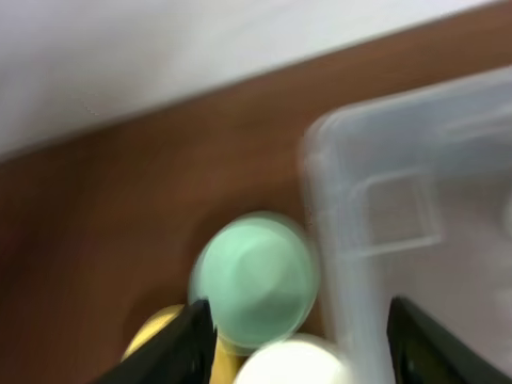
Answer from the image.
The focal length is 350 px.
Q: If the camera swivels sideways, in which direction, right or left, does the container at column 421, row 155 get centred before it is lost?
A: right
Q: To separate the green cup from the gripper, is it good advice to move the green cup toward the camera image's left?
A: yes
